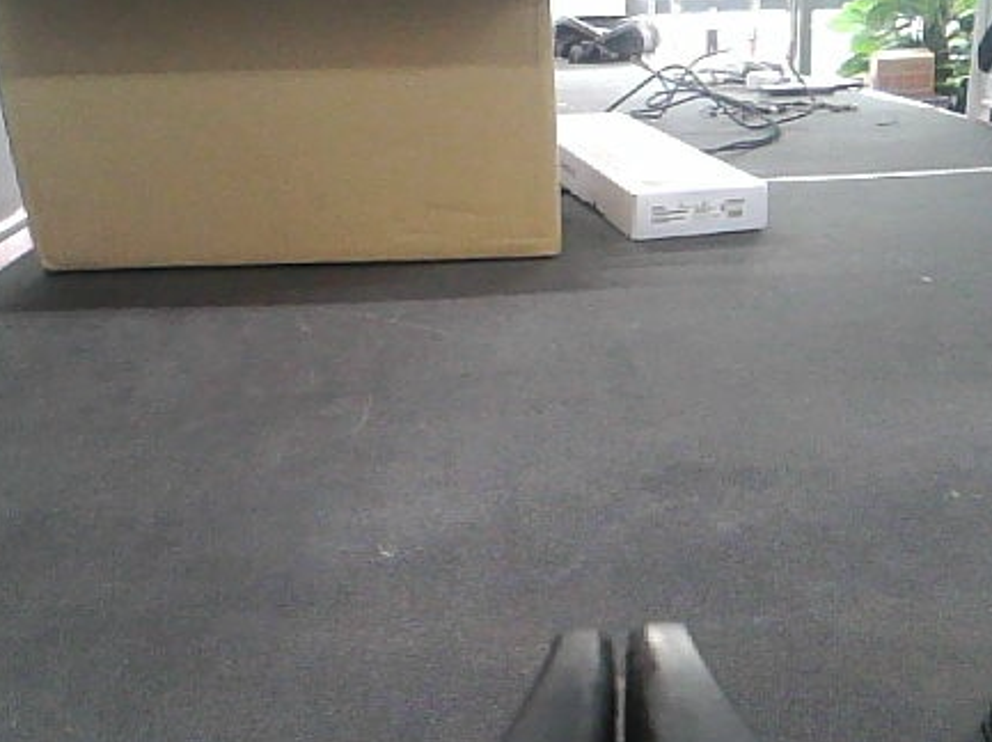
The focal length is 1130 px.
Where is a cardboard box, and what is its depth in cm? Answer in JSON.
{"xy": [280, 115], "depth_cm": 97.4}
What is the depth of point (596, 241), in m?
1.113
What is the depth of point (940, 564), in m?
0.505
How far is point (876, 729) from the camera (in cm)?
39.9
